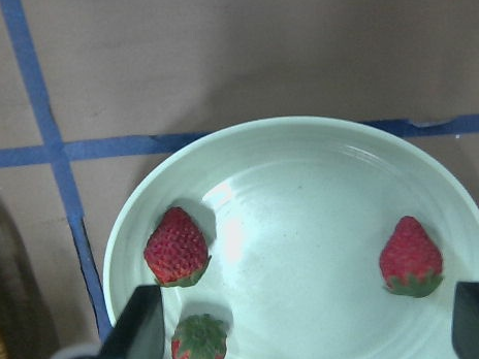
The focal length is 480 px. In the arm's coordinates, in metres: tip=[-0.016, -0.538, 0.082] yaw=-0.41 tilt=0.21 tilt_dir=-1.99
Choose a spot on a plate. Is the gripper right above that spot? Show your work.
Plate: pixel (297, 200)
Spot straight below the gripper: (299, 187)
Error right in the picture ≈ -0.001 m
Error up in the picture ≈ -0.008 m
Picture right, in the arm's axes = (cos(yaw), sin(yaw)) = (cos(-0.41), sin(-0.41)) = (0.917, -0.399)
Picture up, in the arm's axes = (-sin(yaw), cos(yaw)) = (0.399, 0.917)
Move = error right * picture right + error up * picture up = -0.001 * (0.917, -0.399) + (-0.008) * (0.399, 0.917) = (-0.004, -0.007) m
Target = tip + move = (-0.016, -0.538) + (-0.004, -0.007) = (-0.020, -0.545) m
Distance to move = sqrt((-0.004)^2 + (-0.007)^2) = 0.008 m
Lined up (within 0.02 m)? 0.008 < 0.02, so yes
